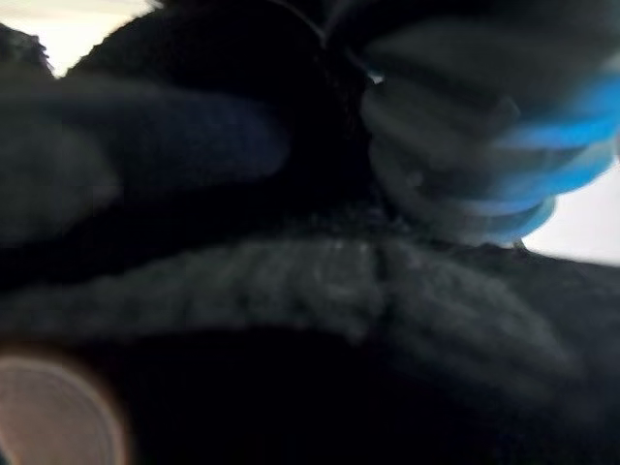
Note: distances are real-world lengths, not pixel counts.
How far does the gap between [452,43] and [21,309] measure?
10.7 centimetres

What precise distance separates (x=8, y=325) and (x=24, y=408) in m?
0.018

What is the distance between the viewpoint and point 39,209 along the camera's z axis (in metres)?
0.061

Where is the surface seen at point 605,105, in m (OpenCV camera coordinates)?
(0.048, -0.024, 0.050)

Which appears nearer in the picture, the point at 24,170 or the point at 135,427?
the point at 135,427

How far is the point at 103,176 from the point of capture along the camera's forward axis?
7.3cm

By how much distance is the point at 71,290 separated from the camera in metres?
0.051

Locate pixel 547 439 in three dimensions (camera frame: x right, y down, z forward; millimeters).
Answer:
(24, 20, 31)

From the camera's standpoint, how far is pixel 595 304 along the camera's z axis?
3.7 cm

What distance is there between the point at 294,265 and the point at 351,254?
1.2 cm

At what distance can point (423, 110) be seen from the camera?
69 mm

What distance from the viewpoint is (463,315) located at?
0.038 m

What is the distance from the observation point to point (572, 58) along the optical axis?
4.8 centimetres

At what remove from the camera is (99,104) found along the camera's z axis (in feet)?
0.208

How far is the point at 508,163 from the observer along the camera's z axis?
68 millimetres

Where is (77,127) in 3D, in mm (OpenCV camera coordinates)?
(-49, -25, 62)

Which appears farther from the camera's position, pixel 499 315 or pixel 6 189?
pixel 6 189

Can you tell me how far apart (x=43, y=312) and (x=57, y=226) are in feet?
0.049

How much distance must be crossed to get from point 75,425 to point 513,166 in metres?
0.095
